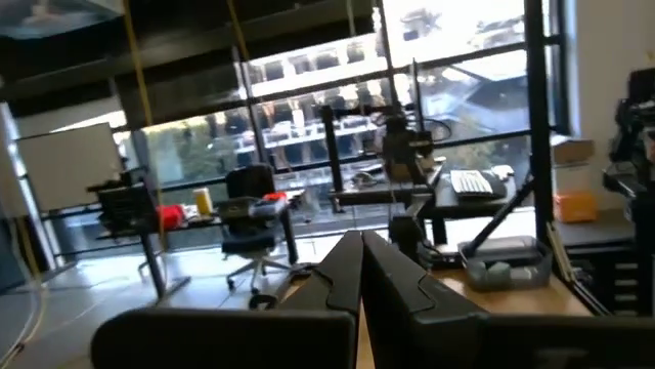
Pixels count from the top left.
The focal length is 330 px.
> Say the depth of pixel (516,44).
a: 3.14 metres
b: 5.74 metres
a
> How far from the camera would you say pixel (483,52) is?
a: 3.21 metres
b: 1.51 metres
c: 0.71 metres
a
> Where along the depth axis is pixel (140,80), counting from the camera?
a: 7.24 metres
b: 3.73 metres
b
